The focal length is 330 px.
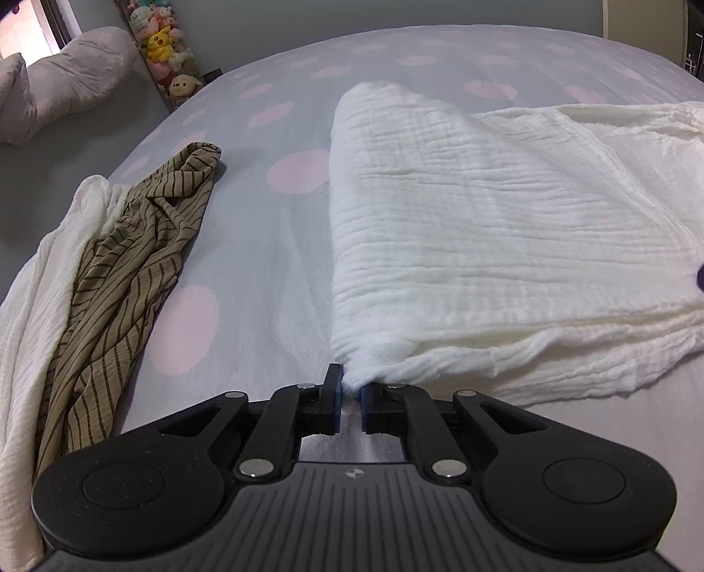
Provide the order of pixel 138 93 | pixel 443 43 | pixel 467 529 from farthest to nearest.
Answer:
1. pixel 138 93
2. pixel 443 43
3. pixel 467 529

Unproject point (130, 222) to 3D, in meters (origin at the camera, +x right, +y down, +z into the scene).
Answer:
(-0.244, -0.077, 0.292)

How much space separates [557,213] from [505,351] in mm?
107

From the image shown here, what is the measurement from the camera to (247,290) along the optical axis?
0.224 m

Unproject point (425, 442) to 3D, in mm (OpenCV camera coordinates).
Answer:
(17, 36, 72)

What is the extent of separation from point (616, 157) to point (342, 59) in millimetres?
587

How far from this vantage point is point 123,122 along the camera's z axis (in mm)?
1247

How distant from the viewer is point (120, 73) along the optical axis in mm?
1008

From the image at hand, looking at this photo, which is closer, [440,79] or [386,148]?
[386,148]

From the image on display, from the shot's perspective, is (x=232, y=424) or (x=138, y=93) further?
(x=138, y=93)

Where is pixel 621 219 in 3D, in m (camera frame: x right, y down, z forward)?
(0.181, -0.050, 0.166)

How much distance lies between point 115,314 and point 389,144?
0.253m

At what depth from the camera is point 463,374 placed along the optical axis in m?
0.131

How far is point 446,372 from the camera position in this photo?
13.1 centimetres

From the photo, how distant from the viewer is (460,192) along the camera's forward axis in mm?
187

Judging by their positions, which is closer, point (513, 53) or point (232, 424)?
point (232, 424)

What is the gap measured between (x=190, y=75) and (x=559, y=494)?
217.5 cm

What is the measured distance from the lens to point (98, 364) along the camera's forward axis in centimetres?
18.5

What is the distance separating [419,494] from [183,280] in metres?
0.254

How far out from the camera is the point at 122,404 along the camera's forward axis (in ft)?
0.619

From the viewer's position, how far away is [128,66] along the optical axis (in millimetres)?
1042

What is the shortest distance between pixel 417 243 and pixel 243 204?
0.195 meters

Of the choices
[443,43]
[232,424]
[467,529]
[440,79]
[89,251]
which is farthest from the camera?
[443,43]
